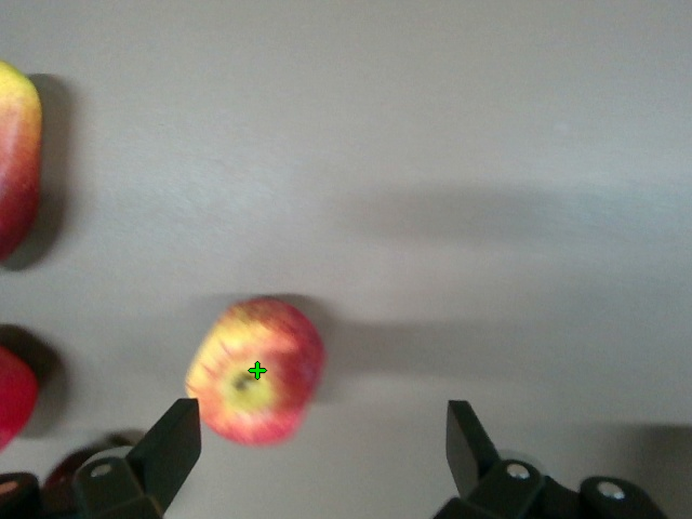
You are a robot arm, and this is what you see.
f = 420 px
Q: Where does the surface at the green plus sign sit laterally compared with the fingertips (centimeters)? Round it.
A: left 3
